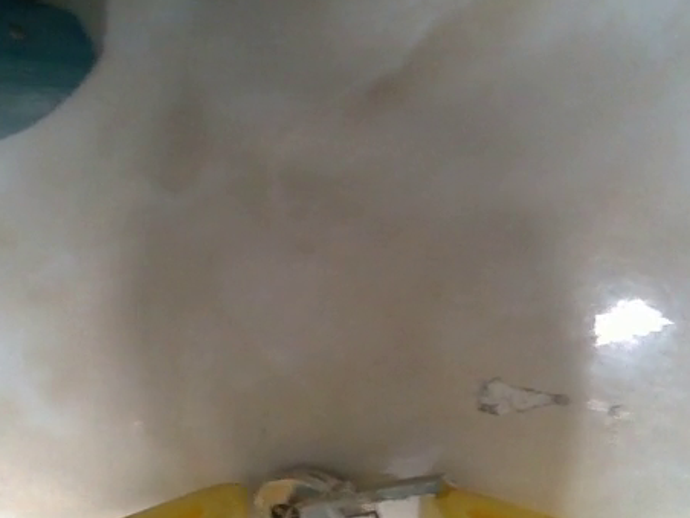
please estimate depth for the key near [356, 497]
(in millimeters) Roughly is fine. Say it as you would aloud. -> Eighty-eight millimetres
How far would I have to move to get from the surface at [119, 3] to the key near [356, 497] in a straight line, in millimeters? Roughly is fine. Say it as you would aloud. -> Seventy-three millimetres
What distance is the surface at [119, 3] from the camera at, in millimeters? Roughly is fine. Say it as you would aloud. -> Seventy-two millimetres
